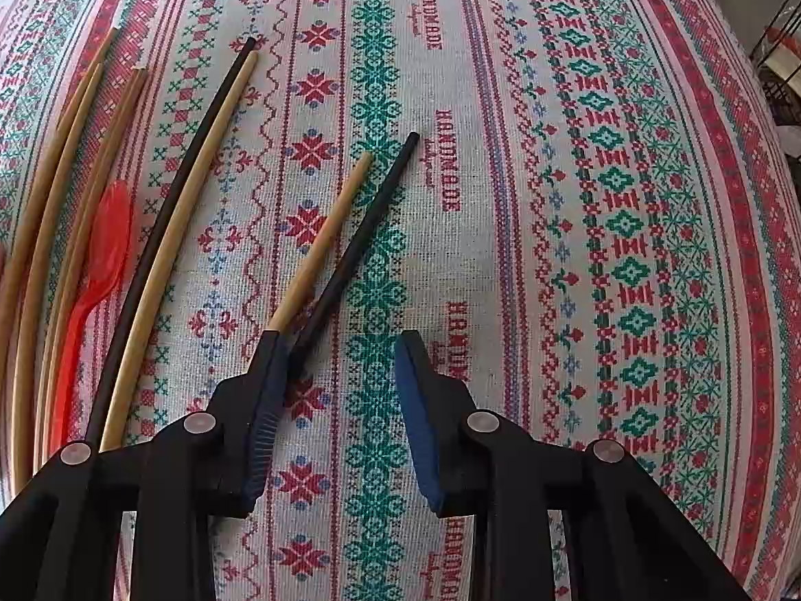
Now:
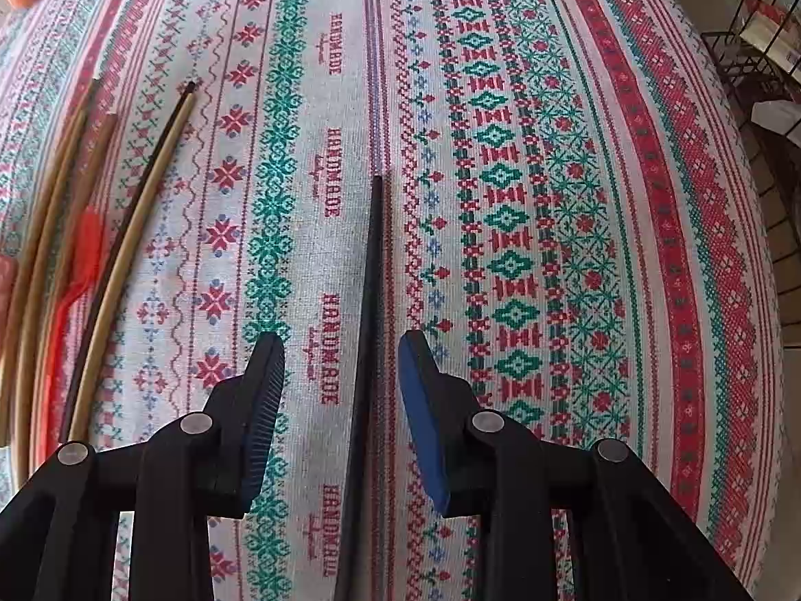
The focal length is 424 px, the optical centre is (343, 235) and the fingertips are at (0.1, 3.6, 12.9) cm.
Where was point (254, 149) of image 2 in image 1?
[345, 124]
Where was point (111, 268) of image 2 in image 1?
[150, 261]
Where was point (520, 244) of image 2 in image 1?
[638, 250]
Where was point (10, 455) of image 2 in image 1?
[3, 490]
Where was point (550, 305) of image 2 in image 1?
[664, 312]
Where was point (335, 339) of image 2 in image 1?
[464, 354]
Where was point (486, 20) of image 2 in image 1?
[581, 18]
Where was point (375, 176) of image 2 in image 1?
[496, 168]
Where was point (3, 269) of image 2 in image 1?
out of view
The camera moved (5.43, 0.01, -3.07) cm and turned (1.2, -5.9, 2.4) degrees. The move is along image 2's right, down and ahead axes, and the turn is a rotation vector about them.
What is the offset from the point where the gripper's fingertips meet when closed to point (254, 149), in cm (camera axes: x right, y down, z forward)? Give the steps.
Match in image 1: (345, 124)
Lens distortion: small
With the camera's turn undone = (345, 124) rotated by (-1.2, 5.9, -2.4) degrees = (384, 132)
Shift in x = 384 - 254 = 130 px
Pixels from centre = 384 - 343 = 41 px
Depth = (focal length * move right - pixels from centre * move ahead) / shift = (424 * 5.43 - 41 * (-3.07)) / 130 = (2302.32 - (-125.87)) / 130 = 2428.19 / 130 = 18.7 cm
Right of the camera = (x - centre x) * depth / focal length = (254 - 343) * 18.7 / 424 = -3.9 cm
Down from the camera = (y - centre y) * depth / focal length = (149 - 235) * 18.7 / 424 = -3.8 cm
From the fingertips = (right, down, depth) - fingertips = (-3.9, -3.8, 18.7) - (0.1, 3.6, 12.9) = (-4.0, -7.4, 5.8) cm
Between the fingers? no
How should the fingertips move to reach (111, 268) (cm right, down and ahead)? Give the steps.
Match in image 1: (150, 261)
Lens distortion: too large to triangulate
Estimated depth: about 17.7 cm
Right of the camera: about -10.9 cm
Down from the camera: about 1.5 cm
From the fingertips = (right, down, depth) - fingertips = (-10.9, 1.5, 17.7) - (0.1, 3.6, 12.9) = (-11.0, -2.1, 4.8) cm
Between the fingers? no
